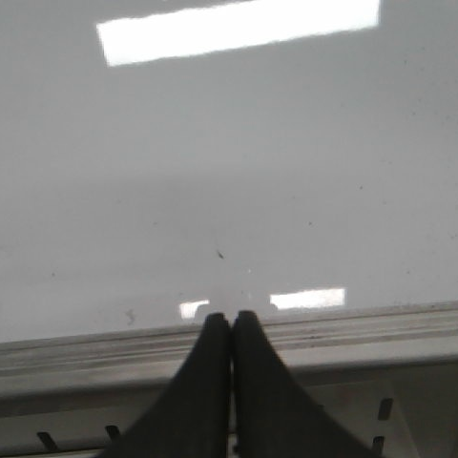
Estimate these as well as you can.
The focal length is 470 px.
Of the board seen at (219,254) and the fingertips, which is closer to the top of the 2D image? The board seen at (219,254).
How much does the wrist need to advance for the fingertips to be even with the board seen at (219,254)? 74 mm.
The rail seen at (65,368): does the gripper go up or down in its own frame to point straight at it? Down.
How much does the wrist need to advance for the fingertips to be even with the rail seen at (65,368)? 49 mm.
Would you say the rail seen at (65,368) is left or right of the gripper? Left.
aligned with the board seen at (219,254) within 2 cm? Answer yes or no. Yes.
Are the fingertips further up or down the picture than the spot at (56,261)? Down.
